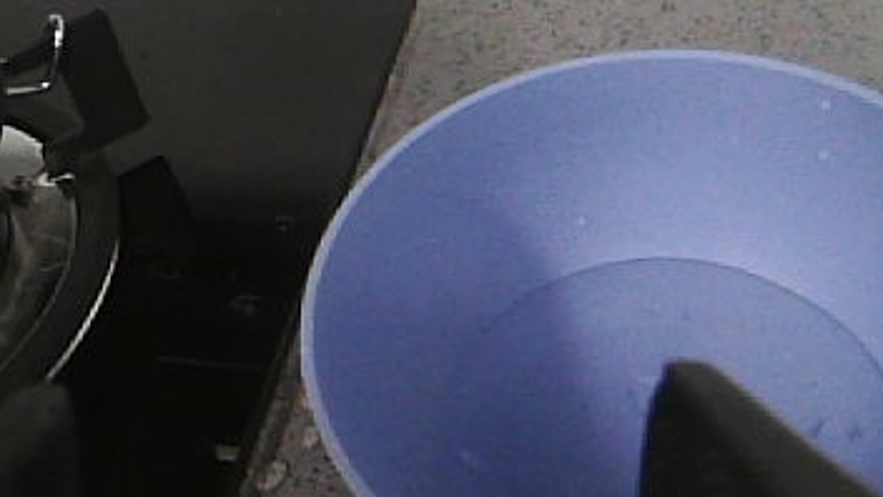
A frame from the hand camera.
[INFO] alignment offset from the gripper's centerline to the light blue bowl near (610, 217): 6.6 cm right / 6.2 cm down
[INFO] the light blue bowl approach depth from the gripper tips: 19.1 cm
